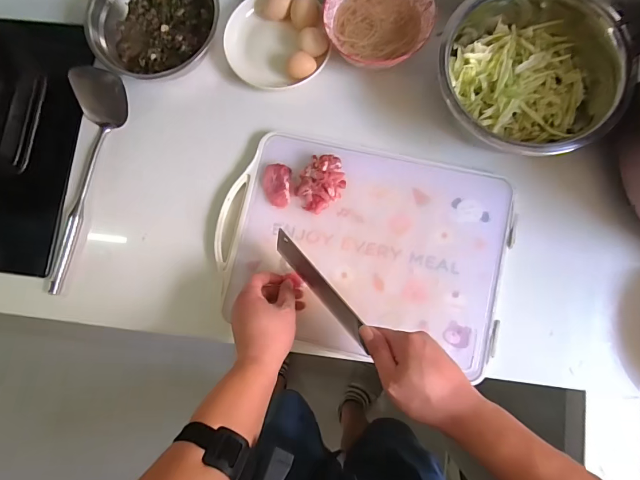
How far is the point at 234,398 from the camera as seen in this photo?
38.7 centimetres

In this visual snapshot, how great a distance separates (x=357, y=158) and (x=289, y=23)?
0.869ft

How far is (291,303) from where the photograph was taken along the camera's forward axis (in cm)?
48.3

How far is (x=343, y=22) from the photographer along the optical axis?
0.597m

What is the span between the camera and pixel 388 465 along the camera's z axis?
0.586 metres

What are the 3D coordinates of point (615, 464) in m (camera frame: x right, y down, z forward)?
(0.423, 0.322, 0.541)

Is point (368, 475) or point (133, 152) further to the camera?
point (133, 152)

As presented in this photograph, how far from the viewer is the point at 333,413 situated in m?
1.364

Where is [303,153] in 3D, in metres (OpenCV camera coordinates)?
(-0.027, -0.137, 0.582)

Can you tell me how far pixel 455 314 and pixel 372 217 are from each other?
18.8cm

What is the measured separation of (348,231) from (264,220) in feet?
0.434

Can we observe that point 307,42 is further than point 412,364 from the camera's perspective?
Yes

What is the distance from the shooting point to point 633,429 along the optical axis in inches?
21.37

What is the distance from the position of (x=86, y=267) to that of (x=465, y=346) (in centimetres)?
61.2

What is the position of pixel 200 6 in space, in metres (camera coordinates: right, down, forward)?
(-0.206, -0.402, 0.631)

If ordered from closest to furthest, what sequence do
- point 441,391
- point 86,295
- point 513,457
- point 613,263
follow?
point 513,457 → point 441,391 → point 613,263 → point 86,295

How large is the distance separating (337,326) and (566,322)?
1.155 feet

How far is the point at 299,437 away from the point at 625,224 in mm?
646

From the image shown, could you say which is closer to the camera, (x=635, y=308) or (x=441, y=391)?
(x=441, y=391)

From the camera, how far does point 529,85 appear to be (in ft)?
1.787

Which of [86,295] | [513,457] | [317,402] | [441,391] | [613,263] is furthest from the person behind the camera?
[317,402]

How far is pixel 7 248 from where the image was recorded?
0.855 metres

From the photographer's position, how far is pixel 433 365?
38.2 centimetres
